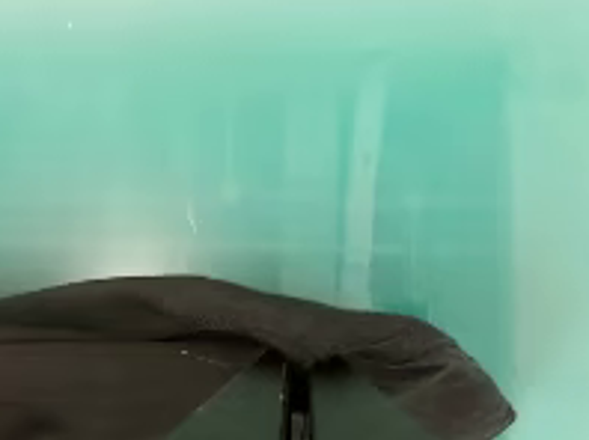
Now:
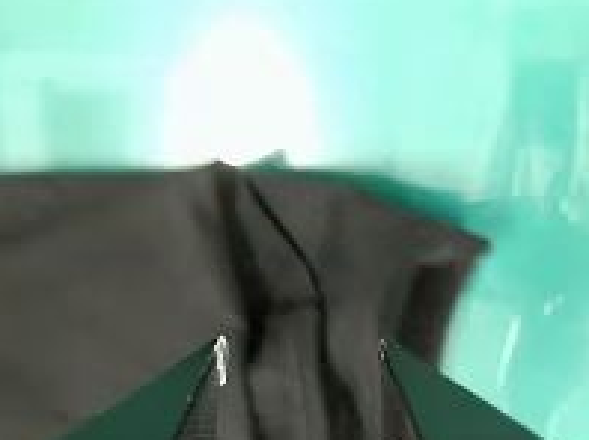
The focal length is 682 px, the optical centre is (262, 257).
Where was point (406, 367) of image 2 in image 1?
on the gripper
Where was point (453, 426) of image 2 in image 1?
on the gripper
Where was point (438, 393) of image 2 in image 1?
on the gripper
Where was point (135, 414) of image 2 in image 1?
on the gripper
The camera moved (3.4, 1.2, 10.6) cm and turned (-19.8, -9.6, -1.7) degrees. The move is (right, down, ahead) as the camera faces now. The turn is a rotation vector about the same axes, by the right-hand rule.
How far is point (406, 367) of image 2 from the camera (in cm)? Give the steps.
In image 1: it moves with the camera, so can't triangulate
Depth ≈ 14.9 cm
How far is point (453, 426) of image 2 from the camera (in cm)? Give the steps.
In image 1: it moves with the camera, so can't triangulate
Depth ≈ 11.8 cm
